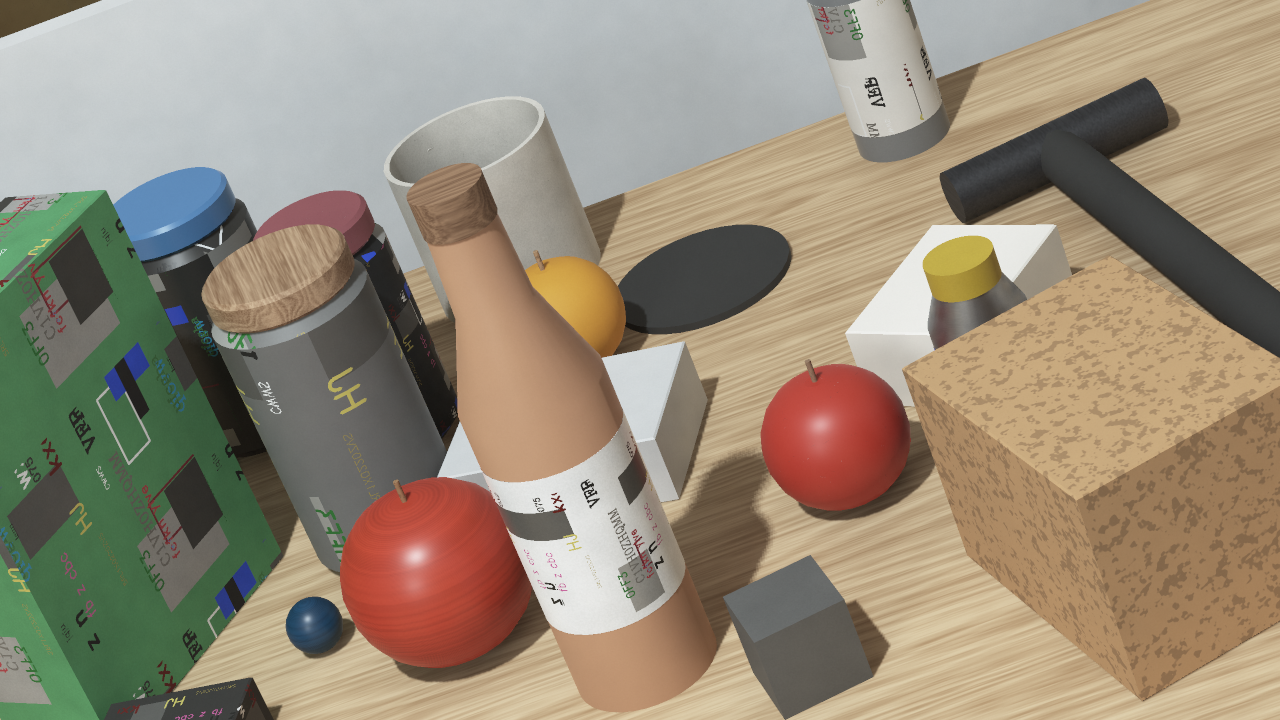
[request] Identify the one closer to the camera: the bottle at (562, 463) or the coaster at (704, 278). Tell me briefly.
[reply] The bottle is the nearer one.
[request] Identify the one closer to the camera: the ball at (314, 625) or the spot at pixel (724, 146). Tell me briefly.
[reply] The ball at (314, 625) is the nearer one.
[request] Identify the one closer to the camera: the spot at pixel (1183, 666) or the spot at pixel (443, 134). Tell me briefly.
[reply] The spot at pixel (1183, 666) is the nearer one.
